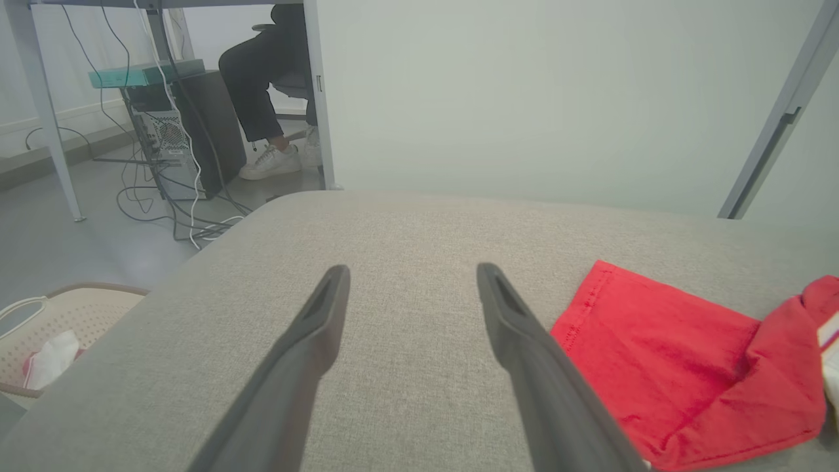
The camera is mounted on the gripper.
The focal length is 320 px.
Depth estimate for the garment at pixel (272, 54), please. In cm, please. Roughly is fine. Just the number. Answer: 138
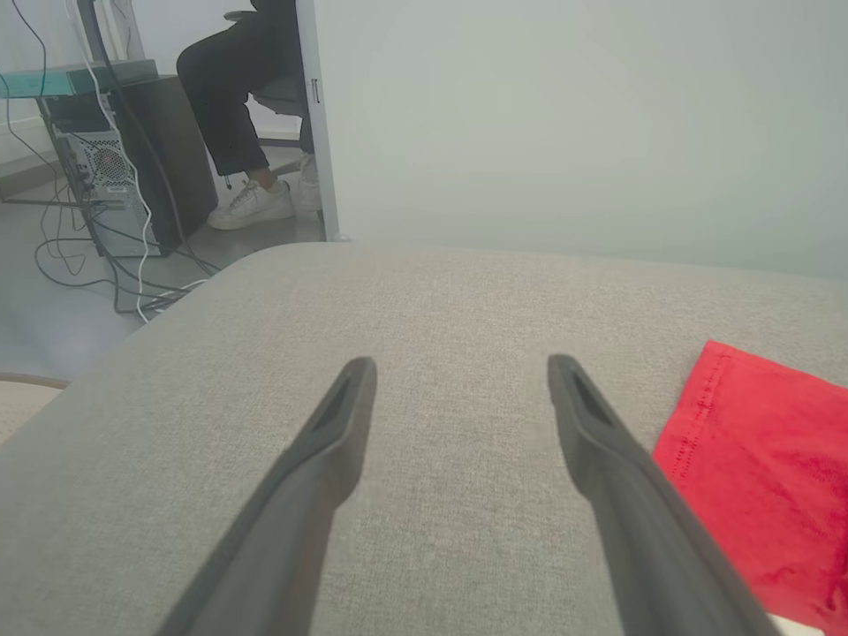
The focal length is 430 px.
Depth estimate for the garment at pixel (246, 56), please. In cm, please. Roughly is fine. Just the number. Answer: 131
